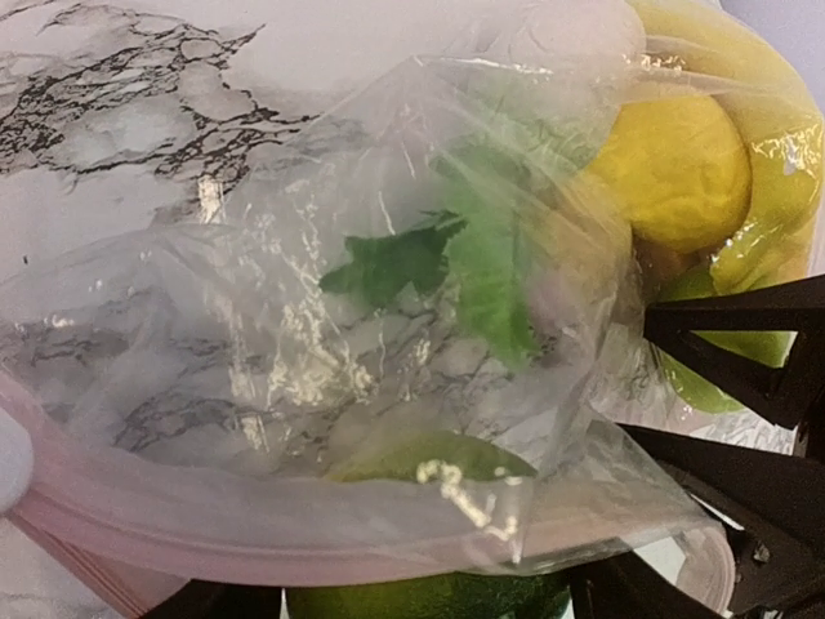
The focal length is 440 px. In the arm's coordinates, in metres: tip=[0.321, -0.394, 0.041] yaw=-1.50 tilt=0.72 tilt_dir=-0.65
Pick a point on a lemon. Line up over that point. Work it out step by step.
Lemon: at (672, 164)
Where the gripper would land: (424, 544)
Error right in the picture ≈ 0.095 m
Error up in the picture ≈ 0.112 m
Picture right, in the arm's axes = (cos(yaw), sin(yaw)) = (cos(-1.50), sin(-1.50)) = (0.071, -0.997)
Picture up, in the arm's axes = (-sin(yaw), cos(yaw)) = (0.997, 0.071)
Move = error right * picture right + error up * picture up = 0.095 * (0.071, -0.997) + 0.112 * (0.997, 0.071) = (0.118, -0.087) m
New position = tip + move = (0.321, -0.394) + (0.118, -0.087) = (0.439, -0.481) m
Length of the move = sqrt(0.118^2 + (-0.087)^2) = 0.147 m
Lined up already (within 0.02 m)? 0.147 >= 0.02, so no
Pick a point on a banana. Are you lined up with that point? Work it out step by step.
Banana: at (768, 102)
Where the gripper would land: (424, 544)
Error right in the picture ≈ 0.117 m
Error up in the picture ≈ 0.133 m
Picture right, in the arm's axes = (cos(yaw), sin(yaw)) = (cos(-1.50), sin(-1.50)) = (0.071, -0.997)
Picture up, in the arm's axes = (-sin(yaw), cos(yaw)) = (0.997, 0.071)
Move = error right * picture right + error up * picture up = 0.117 * (0.071, -0.997) + 0.133 * (0.997, 0.071) = (0.141, -0.107) m
New position = tip + move = (0.321, -0.394) + (0.141, -0.107) = (0.462, -0.501) m
Length of the move = sqrt(0.141^2 + (-0.107)^2) = 0.177 m
Lined up (within 0.02 m)? 0.177 >= 0.02, so no
